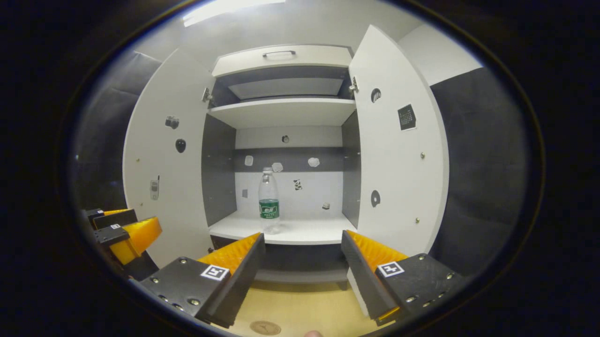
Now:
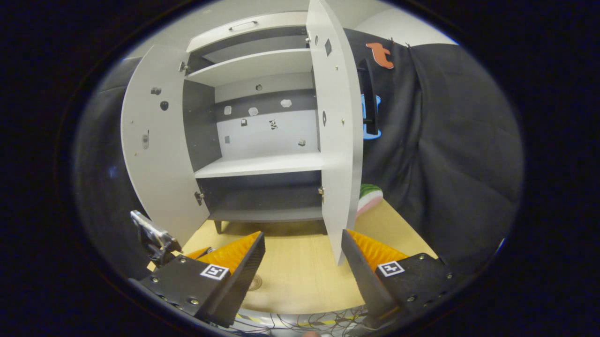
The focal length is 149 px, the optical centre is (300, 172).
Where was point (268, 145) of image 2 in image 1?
[290, 206]
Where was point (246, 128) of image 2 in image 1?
[268, 185]
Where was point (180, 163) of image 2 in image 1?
[194, 214]
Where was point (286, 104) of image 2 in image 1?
[313, 163]
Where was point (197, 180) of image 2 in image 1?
[211, 237]
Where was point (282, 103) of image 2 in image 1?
[309, 161]
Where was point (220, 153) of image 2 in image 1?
[236, 207]
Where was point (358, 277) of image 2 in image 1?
on the gripper
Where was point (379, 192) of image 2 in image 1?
hidden
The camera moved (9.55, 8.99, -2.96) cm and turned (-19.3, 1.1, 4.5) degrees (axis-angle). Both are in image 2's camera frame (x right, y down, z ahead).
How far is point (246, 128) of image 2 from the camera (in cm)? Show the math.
In image 1: (268, 185)
Lens distortion: too large to triangulate
Estimated depth ≈ 62.3 cm
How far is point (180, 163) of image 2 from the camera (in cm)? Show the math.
In image 1: (194, 214)
Lens distortion: too large to triangulate
Estimated depth ≈ 36.9 cm
